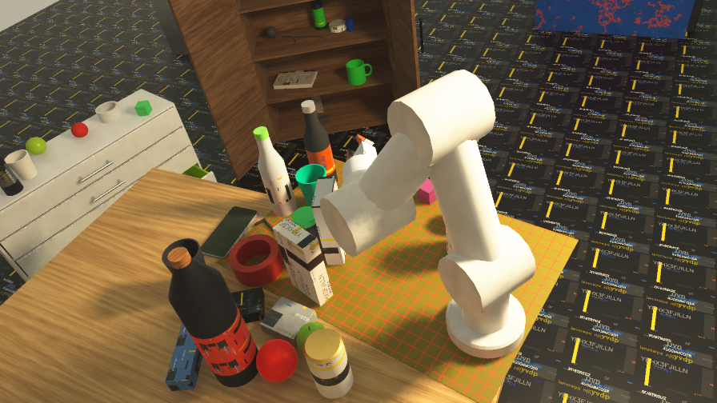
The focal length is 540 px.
[request] Checking: how far is the surface at x=534, y=335 from the phone at x=229, y=232 in metres?
[reply] 1.08 meters
[request] Say the depth of the surface at x=534, y=335. (in metres)
[reply] 1.77 meters
[request] What's the camera's distance to the ball at x=276, y=360 in metres?
[reply] 0.92 meters
[request] Tell which is farther away: the phone at x=229, y=232 or the surface at x=454, y=145.
[reply] the phone at x=229, y=232
[request] Out of the surface at x=28, y=170 and the surface at x=227, y=281, which one is the farther away?
[reply] the surface at x=28, y=170
[request] What depth does the camera see the box at x=286, y=320 at in metres?
[reply] 1.03 meters
